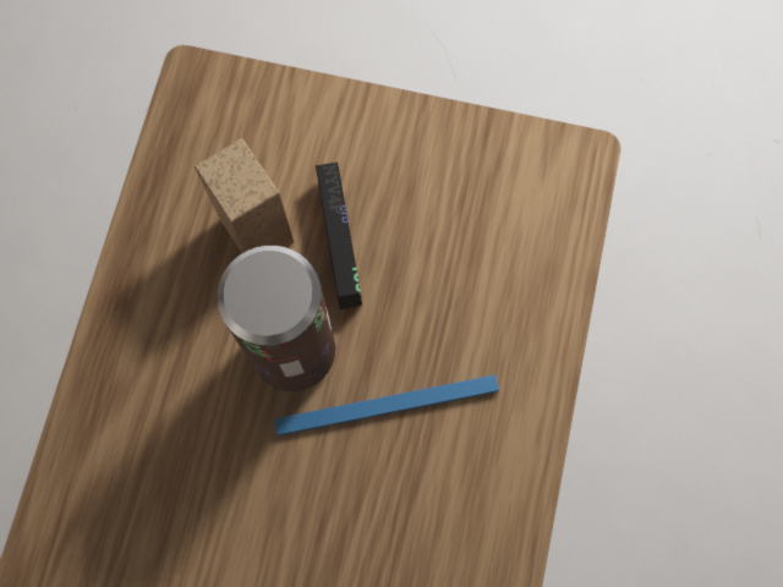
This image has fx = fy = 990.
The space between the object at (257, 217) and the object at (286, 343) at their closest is 3.6 cm.
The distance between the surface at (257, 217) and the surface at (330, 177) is 7.4 cm.
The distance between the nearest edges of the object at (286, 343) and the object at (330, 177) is 1.3 cm.
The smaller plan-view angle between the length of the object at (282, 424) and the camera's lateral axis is 11°.
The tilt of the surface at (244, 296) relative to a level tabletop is 0°.
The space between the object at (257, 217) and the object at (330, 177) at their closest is 2.2 cm.
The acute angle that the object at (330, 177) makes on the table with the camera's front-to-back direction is 9°.
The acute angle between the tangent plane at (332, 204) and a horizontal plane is 0°.
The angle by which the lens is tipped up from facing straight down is 16°.
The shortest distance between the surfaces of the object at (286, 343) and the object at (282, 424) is 1.5 cm.
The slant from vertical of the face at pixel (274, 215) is 0°.
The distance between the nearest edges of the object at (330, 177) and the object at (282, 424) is 6.2 cm.
